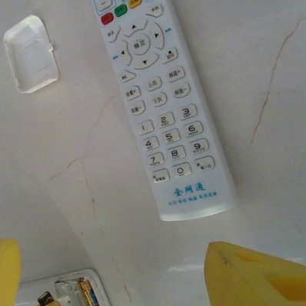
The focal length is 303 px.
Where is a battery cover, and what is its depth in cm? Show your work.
Position in the image: (30, 64)
Endpoints: (20, 21), (41, 88)
Apparent size = √((41 - 20)² + (88 - 21)²) = 70 px
Real size ≈ 5.9 cm
Distance from the camera = focal length · real size / apparent size = 303 · 5.9 / 70 = 25.5 cm
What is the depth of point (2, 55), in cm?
26.7
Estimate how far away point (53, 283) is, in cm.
24.9
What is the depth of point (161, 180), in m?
0.184
